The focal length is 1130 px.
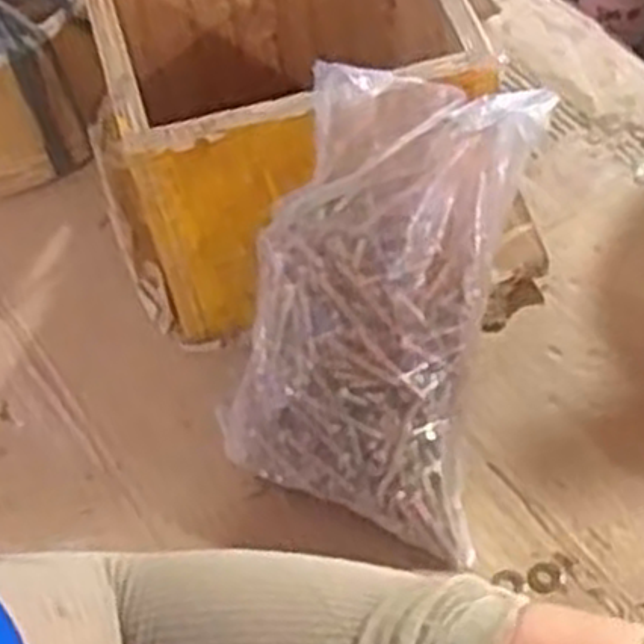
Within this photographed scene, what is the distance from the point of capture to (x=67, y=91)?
820mm

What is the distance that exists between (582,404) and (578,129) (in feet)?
0.784

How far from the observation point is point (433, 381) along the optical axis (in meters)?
0.626

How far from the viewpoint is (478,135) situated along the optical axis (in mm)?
631

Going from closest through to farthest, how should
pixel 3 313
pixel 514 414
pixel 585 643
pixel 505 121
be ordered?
pixel 585 643 < pixel 505 121 < pixel 514 414 < pixel 3 313

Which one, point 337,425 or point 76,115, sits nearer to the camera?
point 337,425

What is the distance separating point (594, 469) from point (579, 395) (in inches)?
2.07

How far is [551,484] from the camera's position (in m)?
0.677

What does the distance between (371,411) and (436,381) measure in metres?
0.040

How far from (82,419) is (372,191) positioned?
0.251 meters

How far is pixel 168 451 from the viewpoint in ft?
2.398

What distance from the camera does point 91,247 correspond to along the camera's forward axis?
81.7 cm

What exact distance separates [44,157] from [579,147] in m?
0.385

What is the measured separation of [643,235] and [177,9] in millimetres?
345

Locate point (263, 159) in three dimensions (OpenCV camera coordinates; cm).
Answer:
(-3.1, -8.8, 63.9)

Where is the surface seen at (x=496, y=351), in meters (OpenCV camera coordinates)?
(0.114, 0.019, 0.731)

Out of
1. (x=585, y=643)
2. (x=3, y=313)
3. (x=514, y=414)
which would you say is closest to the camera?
(x=585, y=643)

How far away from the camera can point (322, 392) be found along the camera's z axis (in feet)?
2.066

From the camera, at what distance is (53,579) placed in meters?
0.334

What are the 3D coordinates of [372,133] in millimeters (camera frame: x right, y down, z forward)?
(28, -100, 622)

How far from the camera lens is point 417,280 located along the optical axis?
2.105 feet

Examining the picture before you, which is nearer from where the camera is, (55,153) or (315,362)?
(315,362)

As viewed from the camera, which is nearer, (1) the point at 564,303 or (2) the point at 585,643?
(2) the point at 585,643
